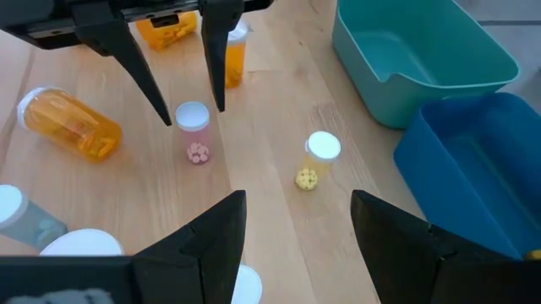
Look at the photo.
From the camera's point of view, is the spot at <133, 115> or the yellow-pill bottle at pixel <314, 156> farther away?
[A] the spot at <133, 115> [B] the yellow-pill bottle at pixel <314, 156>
A
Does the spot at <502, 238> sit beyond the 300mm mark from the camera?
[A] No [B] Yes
A
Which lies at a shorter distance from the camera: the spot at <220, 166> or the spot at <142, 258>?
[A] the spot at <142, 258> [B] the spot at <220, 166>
A
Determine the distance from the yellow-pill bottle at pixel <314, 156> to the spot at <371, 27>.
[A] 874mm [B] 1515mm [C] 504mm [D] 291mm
D
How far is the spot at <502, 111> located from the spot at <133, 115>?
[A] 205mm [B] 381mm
B
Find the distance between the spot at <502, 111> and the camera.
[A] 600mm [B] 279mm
B
